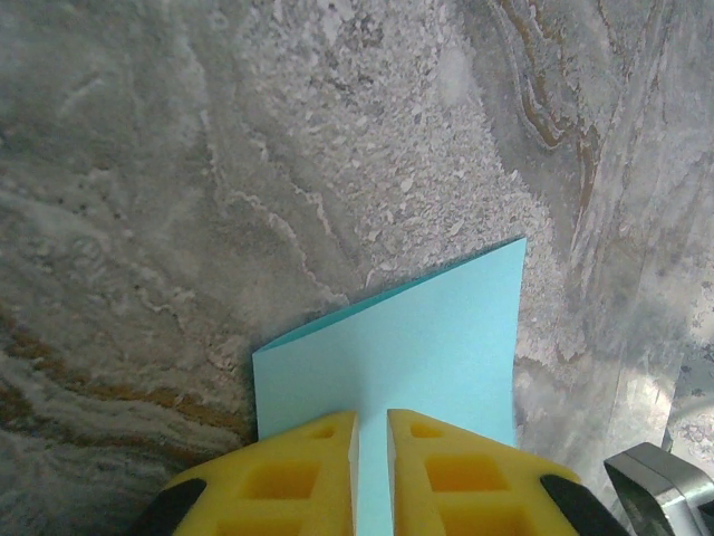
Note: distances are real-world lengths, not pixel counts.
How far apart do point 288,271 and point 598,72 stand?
0.461 feet

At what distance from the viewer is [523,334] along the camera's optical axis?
153 millimetres

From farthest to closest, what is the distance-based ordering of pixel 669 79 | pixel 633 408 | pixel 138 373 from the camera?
pixel 633 408 → pixel 669 79 → pixel 138 373

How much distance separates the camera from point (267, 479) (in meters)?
0.071

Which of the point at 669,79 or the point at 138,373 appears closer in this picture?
the point at 138,373

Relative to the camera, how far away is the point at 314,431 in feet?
0.260

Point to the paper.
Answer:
[430, 335]

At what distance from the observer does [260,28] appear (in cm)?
6.2

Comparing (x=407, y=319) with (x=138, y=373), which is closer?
(x=138, y=373)

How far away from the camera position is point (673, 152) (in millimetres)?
252

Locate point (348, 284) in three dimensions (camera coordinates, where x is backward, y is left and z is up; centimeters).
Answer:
(-8.6, 0.3, -0.3)

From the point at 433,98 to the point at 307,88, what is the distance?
0.110 feet

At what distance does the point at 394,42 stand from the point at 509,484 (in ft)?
0.251

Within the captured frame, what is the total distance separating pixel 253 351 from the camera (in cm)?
7.3

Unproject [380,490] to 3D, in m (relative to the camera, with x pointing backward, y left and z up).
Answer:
(-0.109, -0.005, -0.056)

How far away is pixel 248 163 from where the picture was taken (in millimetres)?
66

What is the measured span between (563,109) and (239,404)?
5.10 inches

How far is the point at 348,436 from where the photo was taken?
0.251ft
